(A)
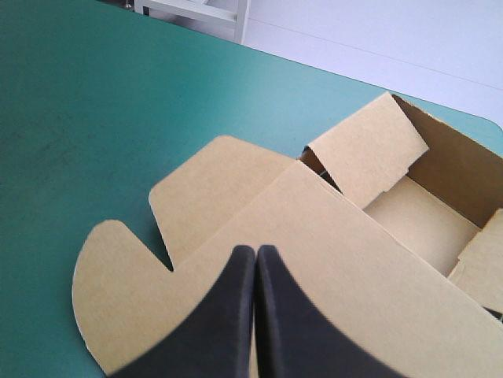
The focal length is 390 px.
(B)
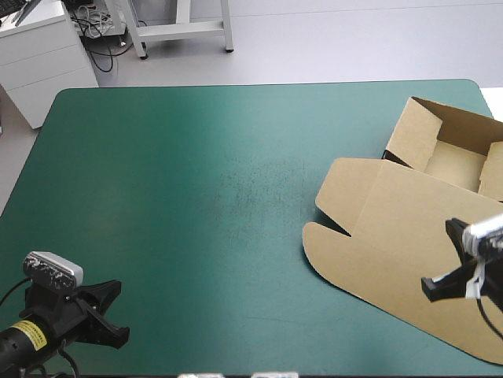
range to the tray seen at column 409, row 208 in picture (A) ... 54.3 centimeters
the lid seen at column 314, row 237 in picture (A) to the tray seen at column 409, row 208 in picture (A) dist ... 22.6 centimeters
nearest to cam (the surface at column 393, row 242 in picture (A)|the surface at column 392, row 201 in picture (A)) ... The surface at column 393, row 242 in picture (A)
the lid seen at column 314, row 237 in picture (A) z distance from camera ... 38.0 centimeters
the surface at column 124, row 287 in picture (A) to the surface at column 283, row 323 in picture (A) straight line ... 34.0 centimeters
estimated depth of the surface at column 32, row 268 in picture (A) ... 40.1 centimeters
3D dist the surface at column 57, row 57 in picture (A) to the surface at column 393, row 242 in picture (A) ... 56.4 centimeters
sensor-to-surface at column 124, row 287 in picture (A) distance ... 38.0 centimeters
